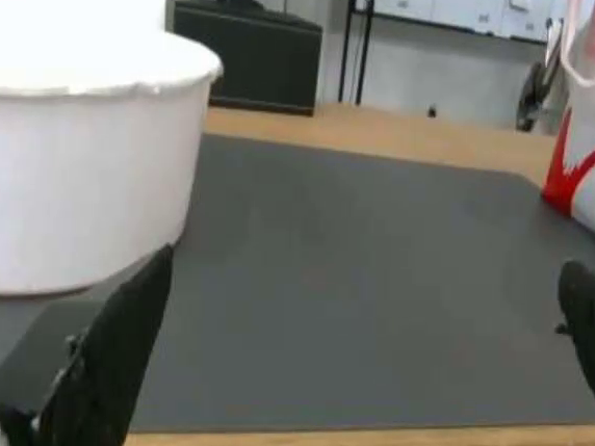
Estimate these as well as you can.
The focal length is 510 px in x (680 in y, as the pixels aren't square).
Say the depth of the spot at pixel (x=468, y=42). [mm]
Somewhere near 3299 millimeters.
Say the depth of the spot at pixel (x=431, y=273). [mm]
Somewhere near 382 millimeters.
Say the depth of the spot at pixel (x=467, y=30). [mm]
Somewhere near 3093 millimeters.
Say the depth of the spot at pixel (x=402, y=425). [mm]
Somewhere near 251 millimeters.
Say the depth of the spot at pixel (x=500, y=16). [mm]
Somewhere near 3094 millimeters.
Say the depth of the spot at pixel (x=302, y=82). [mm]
Somewhere near 735 millimeters.
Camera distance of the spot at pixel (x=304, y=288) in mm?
Approximately 341 millimeters.
